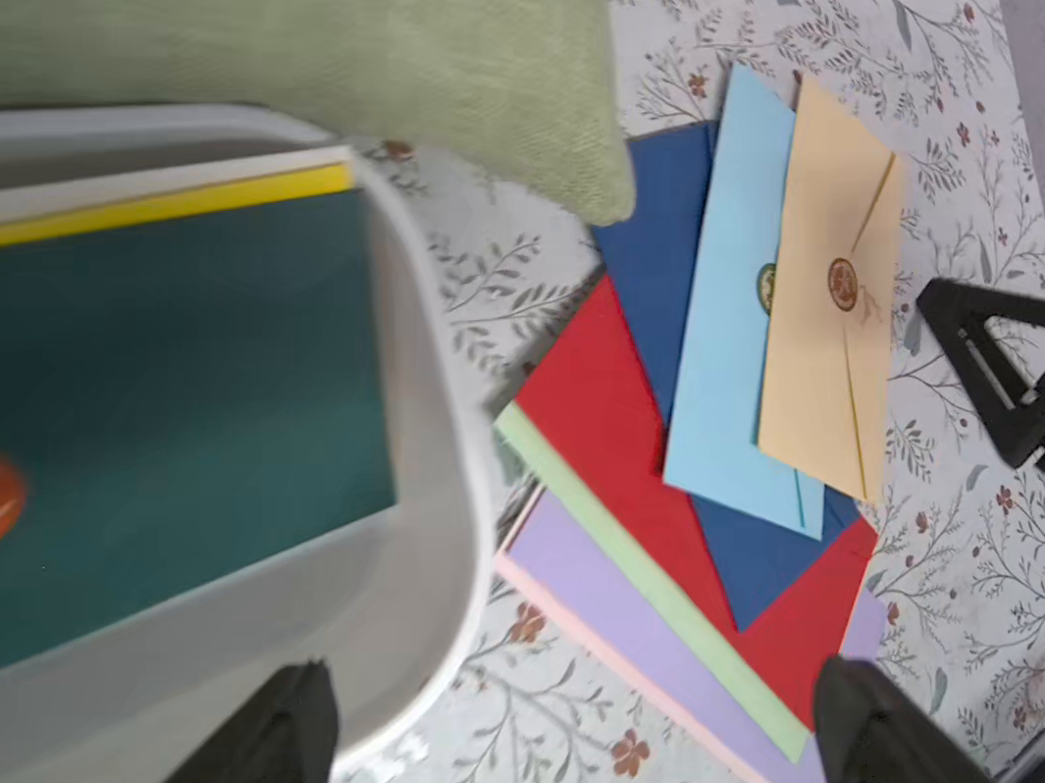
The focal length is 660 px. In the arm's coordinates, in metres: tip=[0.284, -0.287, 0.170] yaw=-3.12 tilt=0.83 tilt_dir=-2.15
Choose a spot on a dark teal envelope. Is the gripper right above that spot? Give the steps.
Dark teal envelope: pixel (105, 374)
Spot straight below the gripper: (353, 561)
Error right in the image ≈ -0.071 m
Error up in the image ≈ 0.051 m
Image right, in the arm's axes = (cos(yaw), sin(yaw)) = (cos(-3.12), sin(-3.12)) = (-1.000, -0.022)
Image up, in the arm's axes = (-sin(yaw), cos(yaw)) = (0.022, -1.000)
Move = error right * image right + error up * image up = -0.071 * (-1.000, -0.022) + 0.051 * (0.022, -1.000) = (0.072, -0.049) m
New position = tip + move = (0.284, -0.287) + (0.072, -0.049) = (0.356, -0.336) m
Length of the move = sqrt(0.072^2 + (-0.049)^2) = 0.087 m
Lined up (within 0.02 m)? 0.087 >= 0.02, so no
